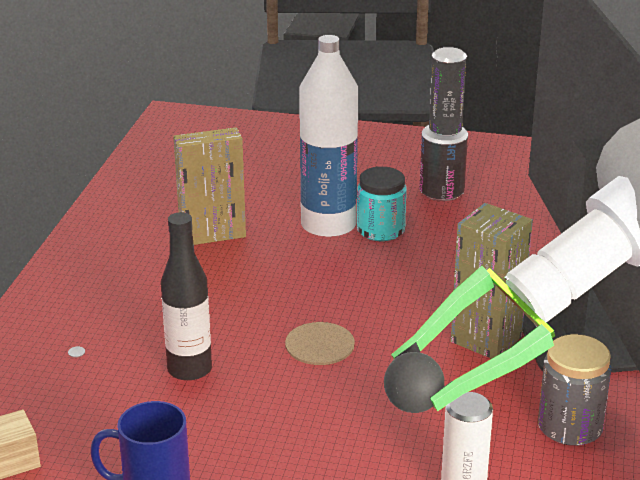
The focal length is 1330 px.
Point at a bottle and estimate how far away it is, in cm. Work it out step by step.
Location: (328, 143)
Edges: (328, 35), (328, 235)
Size in the image = 235 - 35 = 200 px
True size ~ 31.6 cm
Distance from the camera = focal length * true size / size in the image = 1330 * 31.6 / 200 = 210.1 cm
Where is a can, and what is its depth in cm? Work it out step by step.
Location: (447, 91)
Edges: (445, 136), (449, 47)
Size in the image = sqrt((449 - 445)**2 + (136 - 47)**2) = 89 px
True size ~ 14.1 cm
Distance from the camera = focal length * true size / size in the image = 1330 * 14.1 / 89 = 210.7 cm
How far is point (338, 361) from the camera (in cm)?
179.3
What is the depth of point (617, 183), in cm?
126.8
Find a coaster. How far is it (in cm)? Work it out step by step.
Location: (320, 343)
Edges: (285, 343), (354, 343)
Size in the image = 354 - 285 = 69 px
True size ~ 9.4 cm
Distance from the camera = focal length * true size / size in the image = 1330 * 9.4 / 69 = 181.2 cm
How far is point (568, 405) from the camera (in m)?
1.608
